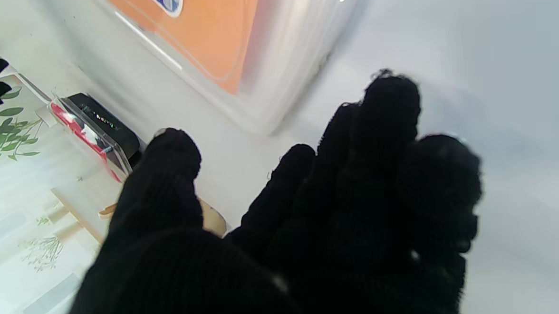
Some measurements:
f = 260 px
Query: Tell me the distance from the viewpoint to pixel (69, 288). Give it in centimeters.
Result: approximately 57.2cm
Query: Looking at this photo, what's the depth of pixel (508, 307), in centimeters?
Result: approximately 16.6cm
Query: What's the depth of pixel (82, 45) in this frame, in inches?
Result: approximately 11.4in
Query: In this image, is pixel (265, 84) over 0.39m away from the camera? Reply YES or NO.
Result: NO
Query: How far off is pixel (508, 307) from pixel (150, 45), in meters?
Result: approximately 0.317m
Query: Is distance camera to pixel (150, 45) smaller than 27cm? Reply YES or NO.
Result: YES
